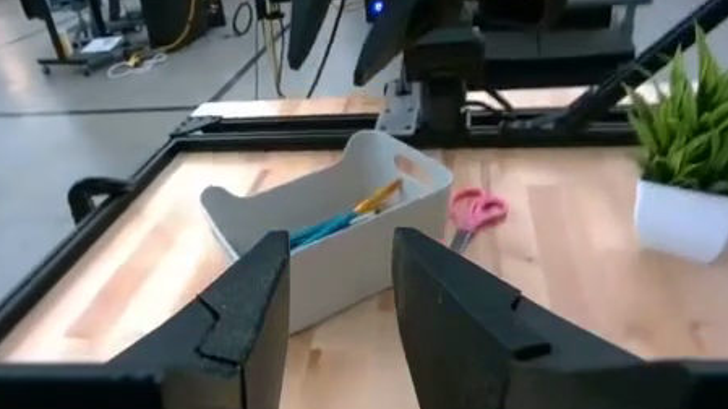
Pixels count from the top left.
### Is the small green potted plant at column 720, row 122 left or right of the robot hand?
Going by the photo, right.

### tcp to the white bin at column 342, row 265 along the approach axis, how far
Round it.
Something like 25 cm.

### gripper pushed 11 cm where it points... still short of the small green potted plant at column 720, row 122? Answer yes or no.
yes

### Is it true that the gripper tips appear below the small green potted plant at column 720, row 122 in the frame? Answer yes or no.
Yes.

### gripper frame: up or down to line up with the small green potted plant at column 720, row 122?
Shift down.

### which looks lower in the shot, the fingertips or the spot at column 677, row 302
The spot at column 677, row 302 is lower in the shot.

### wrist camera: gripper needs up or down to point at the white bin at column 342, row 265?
Down, in its own frame.

